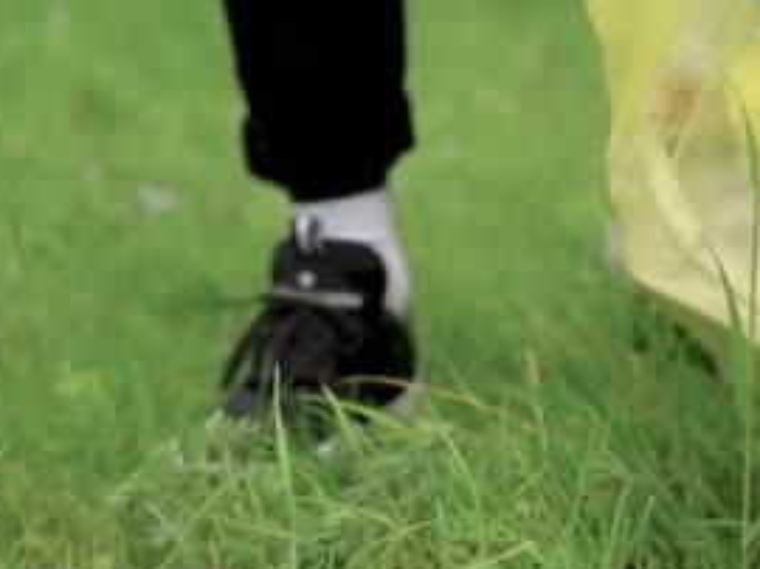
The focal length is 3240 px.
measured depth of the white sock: 279 centimetres
